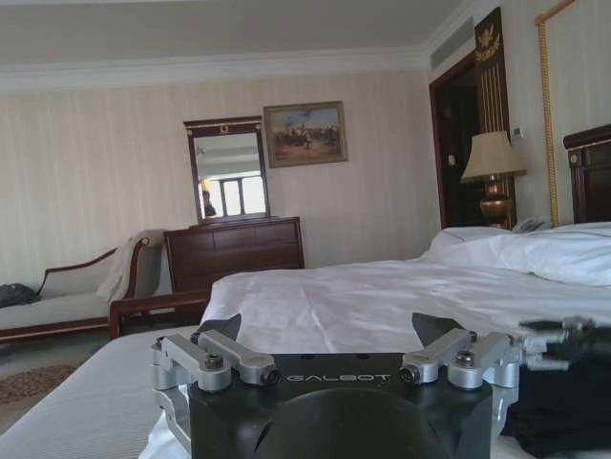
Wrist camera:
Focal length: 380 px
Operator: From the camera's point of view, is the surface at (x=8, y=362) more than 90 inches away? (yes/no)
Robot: yes
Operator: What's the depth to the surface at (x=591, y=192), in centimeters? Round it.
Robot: 214 centimeters
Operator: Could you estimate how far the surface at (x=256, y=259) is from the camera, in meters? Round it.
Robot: 3.29 meters
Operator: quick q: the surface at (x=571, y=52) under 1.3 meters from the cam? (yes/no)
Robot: no
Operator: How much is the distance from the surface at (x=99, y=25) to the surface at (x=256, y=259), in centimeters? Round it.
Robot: 217 centimeters
